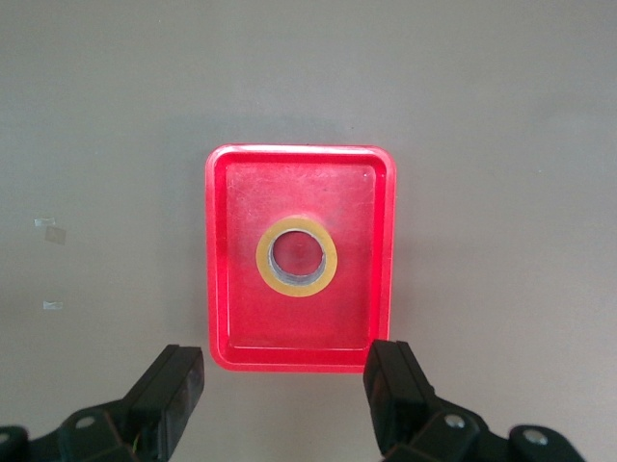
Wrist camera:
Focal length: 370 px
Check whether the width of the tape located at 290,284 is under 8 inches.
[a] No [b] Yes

[b] Yes

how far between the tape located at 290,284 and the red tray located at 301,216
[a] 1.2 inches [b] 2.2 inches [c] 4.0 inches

[c] 4.0 inches

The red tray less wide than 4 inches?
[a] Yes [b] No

[b] No

